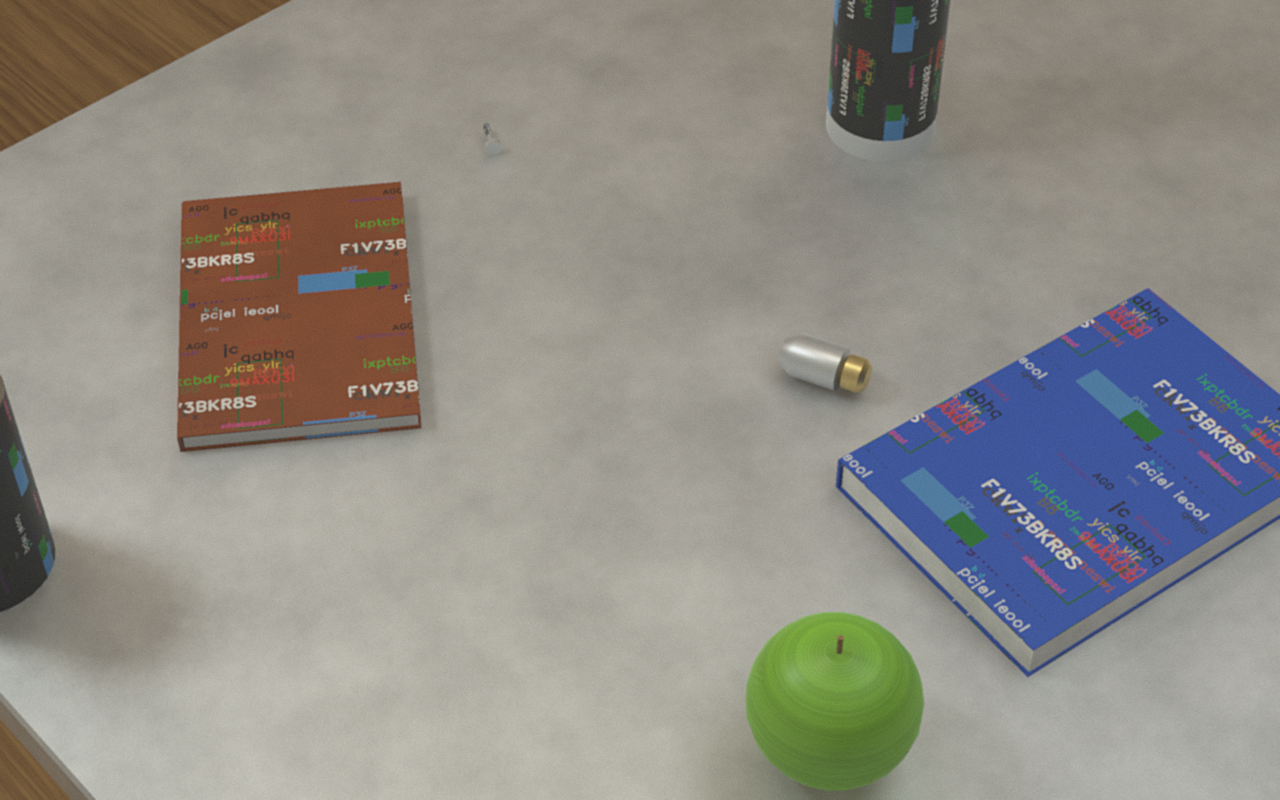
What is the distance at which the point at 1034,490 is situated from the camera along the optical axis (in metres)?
1.05

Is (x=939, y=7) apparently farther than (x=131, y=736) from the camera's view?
Yes

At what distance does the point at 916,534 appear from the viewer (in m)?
1.03

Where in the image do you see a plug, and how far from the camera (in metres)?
(824, 363), 1.111 metres

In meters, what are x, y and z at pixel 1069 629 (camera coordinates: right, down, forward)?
(0.195, 0.104, 1.001)

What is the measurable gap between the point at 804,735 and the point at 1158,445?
0.870 ft

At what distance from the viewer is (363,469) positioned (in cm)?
109.1

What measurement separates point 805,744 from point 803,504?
0.18 meters

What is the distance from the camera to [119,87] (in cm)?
237.4

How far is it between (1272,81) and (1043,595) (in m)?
0.44

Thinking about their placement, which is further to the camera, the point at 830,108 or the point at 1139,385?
the point at 830,108

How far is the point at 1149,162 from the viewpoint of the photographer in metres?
1.24

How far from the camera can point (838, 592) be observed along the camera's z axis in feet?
3.40

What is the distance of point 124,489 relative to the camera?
1083 millimetres

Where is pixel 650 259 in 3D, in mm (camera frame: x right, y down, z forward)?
(6, -76, 1192)

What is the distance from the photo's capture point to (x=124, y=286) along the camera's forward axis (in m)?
1.18

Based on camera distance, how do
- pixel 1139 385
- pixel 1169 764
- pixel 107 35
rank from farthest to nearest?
pixel 107 35 → pixel 1139 385 → pixel 1169 764

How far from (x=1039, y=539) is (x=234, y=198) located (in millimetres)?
481
